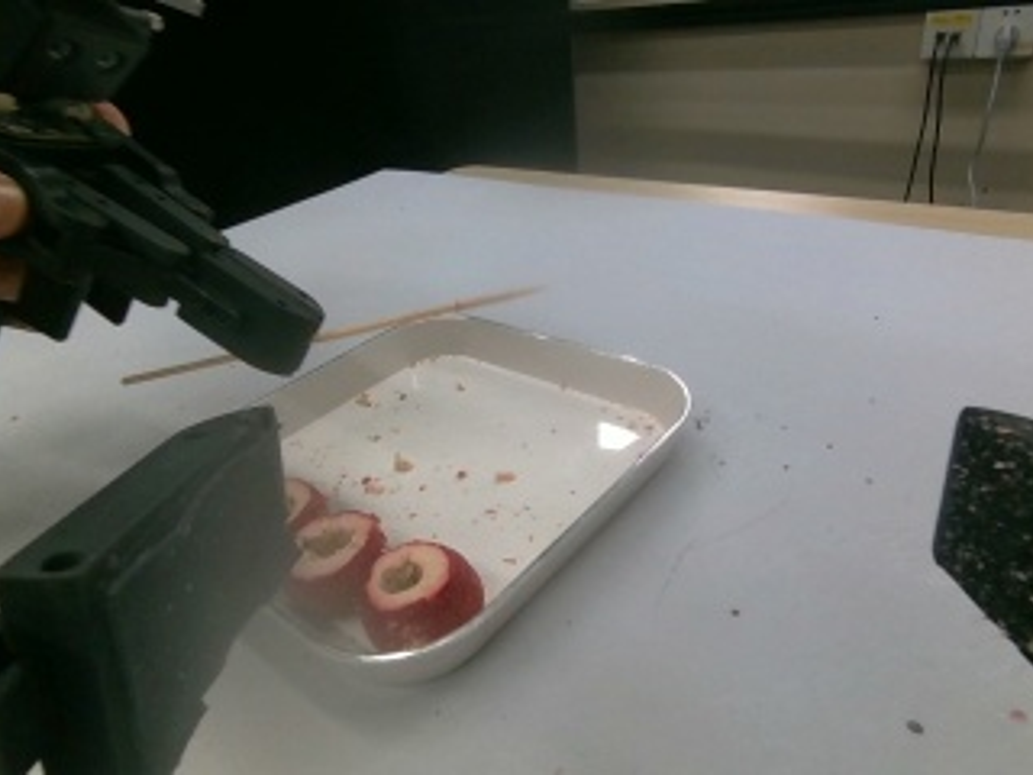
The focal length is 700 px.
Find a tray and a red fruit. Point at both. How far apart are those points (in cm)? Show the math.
Tray: pixel (482, 431), depth ≈ 26.3 cm
Red fruit: pixel (424, 589), depth ≈ 17.2 cm
Difference across the image ≈ 3.4 cm
Depth difference = 26.3 − 17.2 = 9.1 cm
Straight-line distance = √(difference across the image² + depth difference²) = √(3.4² + 9.1²) = 9.7 cm
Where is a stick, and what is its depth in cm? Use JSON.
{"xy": [150, 376], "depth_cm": 34.9}
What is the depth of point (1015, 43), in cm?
115.6
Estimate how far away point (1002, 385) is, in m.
0.251
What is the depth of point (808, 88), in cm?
138.4
